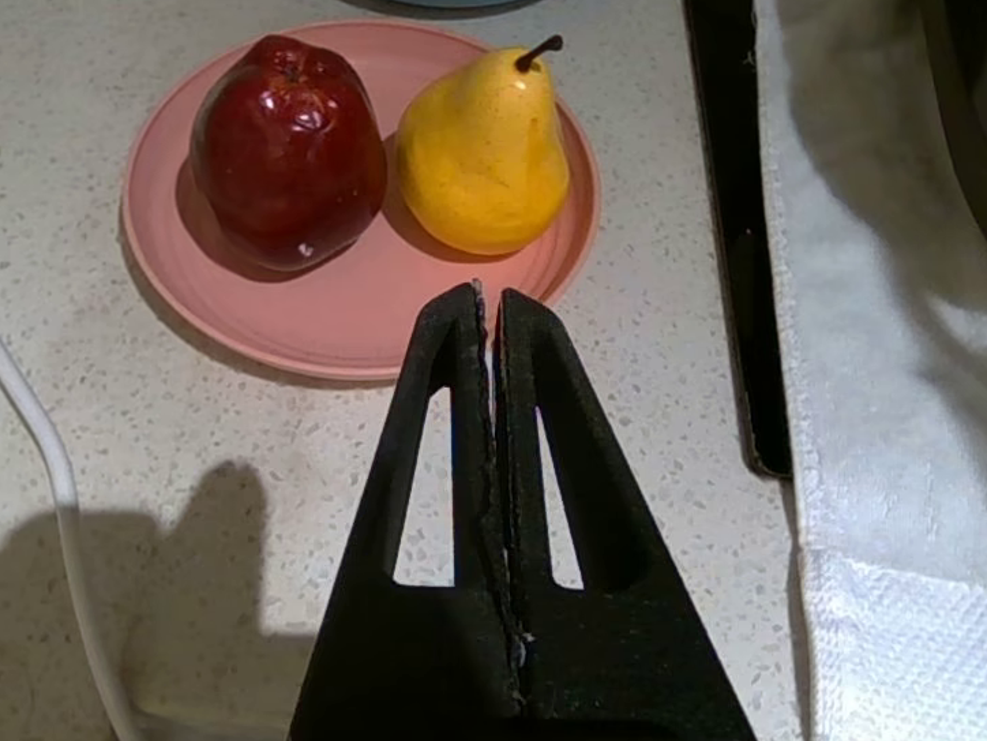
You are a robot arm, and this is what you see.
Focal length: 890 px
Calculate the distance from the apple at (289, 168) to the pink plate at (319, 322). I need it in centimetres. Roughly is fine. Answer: I get 6 centimetres.
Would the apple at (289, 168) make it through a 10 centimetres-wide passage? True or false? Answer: true
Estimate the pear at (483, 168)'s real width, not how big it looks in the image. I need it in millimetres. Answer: It measures about 62 millimetres.
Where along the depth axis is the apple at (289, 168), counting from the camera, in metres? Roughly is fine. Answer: Roughly 0.31 metres from the viewpoint.
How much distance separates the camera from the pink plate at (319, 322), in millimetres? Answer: I'd estimate 340 millimetres.
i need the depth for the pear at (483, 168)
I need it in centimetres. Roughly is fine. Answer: Approximately 33 centimetres.
